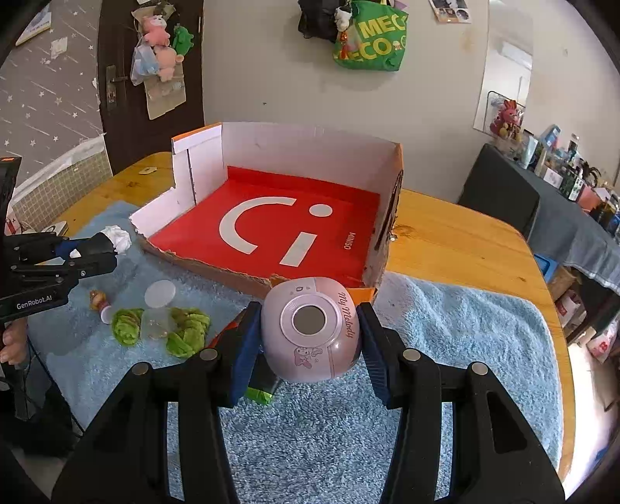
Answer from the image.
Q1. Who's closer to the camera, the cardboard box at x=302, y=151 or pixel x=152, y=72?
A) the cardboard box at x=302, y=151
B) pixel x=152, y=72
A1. A) the cardboard box at x=302, y=151

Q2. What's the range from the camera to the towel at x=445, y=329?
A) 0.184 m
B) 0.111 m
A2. A) 0.184 m

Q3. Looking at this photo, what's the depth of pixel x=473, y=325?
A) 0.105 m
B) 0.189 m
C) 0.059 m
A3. B) 0.189 m

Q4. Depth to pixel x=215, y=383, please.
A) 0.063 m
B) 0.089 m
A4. A) 0.063 m

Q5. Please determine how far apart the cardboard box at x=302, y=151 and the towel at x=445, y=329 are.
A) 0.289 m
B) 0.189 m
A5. A) 0.289 m

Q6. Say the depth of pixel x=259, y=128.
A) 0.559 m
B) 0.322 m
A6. B) 0.322 m

